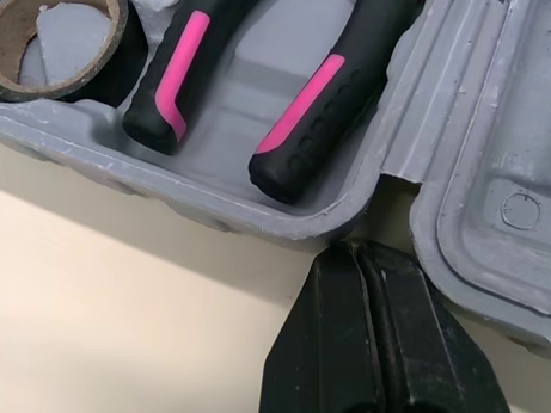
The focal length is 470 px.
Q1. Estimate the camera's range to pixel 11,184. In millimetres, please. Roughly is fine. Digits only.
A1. 128

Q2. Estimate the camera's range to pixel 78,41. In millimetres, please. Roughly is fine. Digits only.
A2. 126

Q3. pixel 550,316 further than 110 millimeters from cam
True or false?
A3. False.

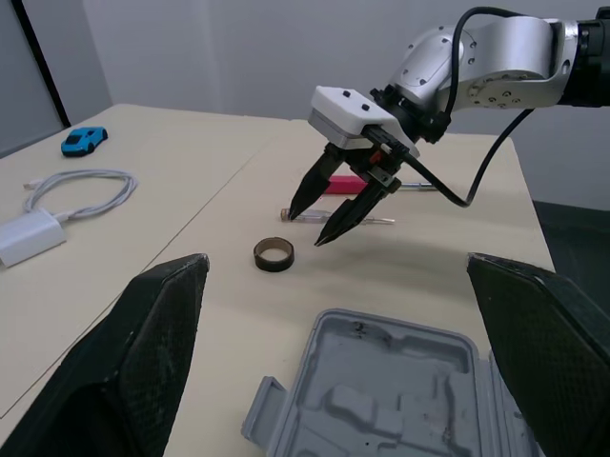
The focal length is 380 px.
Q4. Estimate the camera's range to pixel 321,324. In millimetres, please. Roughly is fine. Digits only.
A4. 293

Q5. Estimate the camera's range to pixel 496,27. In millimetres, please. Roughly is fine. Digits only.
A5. 268

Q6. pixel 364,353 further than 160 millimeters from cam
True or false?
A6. True.

